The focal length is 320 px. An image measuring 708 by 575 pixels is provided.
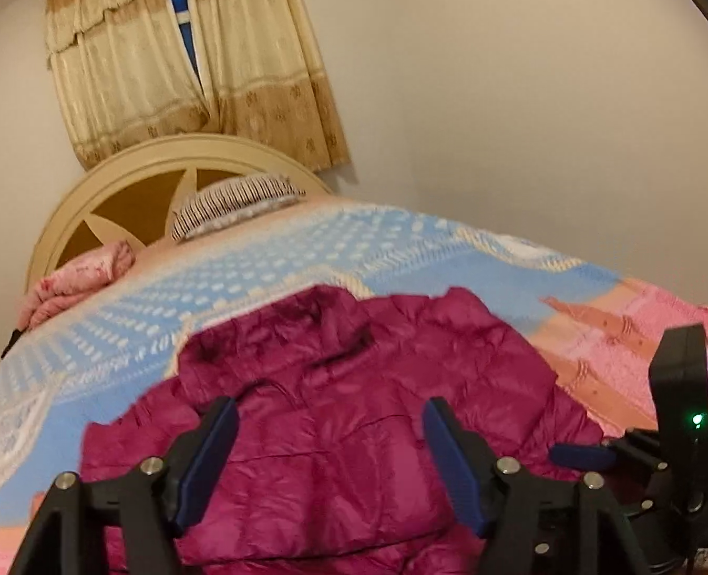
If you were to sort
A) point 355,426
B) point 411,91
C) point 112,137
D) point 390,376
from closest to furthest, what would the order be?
point 355,426 → point 390,376 → point 112,137 → point 411,91

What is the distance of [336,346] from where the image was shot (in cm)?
32.7

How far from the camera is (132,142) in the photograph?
4.013 ft

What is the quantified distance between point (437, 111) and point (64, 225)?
2018 mm

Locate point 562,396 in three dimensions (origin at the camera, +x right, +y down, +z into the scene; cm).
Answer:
(17.1, 8.2, 21.0)

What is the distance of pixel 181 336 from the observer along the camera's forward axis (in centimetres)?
46.7

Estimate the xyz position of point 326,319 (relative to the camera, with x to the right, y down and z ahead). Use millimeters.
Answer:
(-32, 37, 371)

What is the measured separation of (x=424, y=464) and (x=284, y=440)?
0.11 metres

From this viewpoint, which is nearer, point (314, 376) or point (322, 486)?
point (322, 486)

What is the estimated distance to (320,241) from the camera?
2.522 feet

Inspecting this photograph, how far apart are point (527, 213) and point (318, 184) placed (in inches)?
42.51

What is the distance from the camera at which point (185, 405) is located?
270 millimetres

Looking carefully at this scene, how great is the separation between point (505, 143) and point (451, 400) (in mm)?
1381

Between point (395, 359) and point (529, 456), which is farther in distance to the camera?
point (395, 359)

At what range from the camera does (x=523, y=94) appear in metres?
1.01

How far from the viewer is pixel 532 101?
991mm

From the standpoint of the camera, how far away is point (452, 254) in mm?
562

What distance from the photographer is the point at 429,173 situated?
181.4 cm

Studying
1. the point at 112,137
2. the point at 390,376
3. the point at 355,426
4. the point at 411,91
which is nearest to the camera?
the point at 355,426

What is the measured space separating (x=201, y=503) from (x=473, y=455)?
7.9 centimetres

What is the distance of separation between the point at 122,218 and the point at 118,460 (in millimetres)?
1500

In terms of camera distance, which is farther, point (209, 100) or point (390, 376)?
point (209, 100)

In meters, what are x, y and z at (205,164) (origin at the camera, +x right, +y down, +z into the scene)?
(-0.718, -0.627, 1.397)
